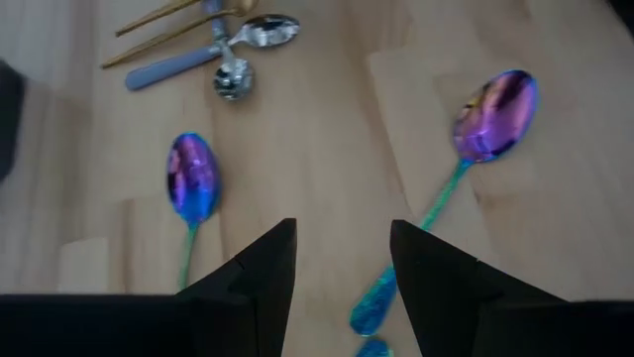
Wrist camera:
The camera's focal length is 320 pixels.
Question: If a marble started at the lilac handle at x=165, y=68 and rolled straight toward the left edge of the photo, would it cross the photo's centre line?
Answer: no

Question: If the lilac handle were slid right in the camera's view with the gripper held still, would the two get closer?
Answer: yes

